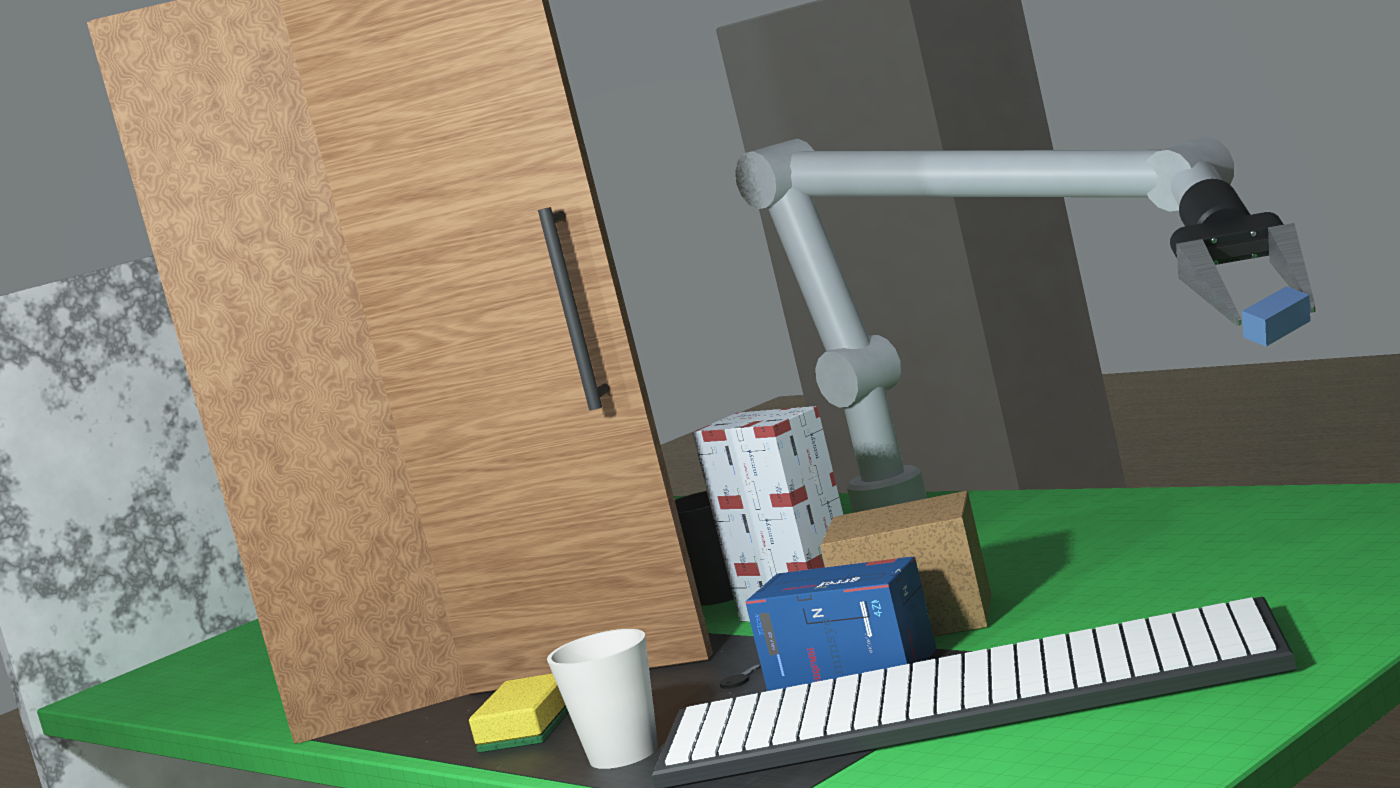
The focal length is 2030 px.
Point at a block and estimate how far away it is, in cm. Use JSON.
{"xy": [1276, 316], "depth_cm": 162.1}
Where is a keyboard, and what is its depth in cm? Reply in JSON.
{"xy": [975, 691], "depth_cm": 137.7}
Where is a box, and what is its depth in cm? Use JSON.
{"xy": [768, 494], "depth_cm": 169.7}
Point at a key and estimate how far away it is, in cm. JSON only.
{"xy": [737, 678], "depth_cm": 158.8}
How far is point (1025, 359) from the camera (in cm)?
437.0
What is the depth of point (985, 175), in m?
1.934
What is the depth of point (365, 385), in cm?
169.9
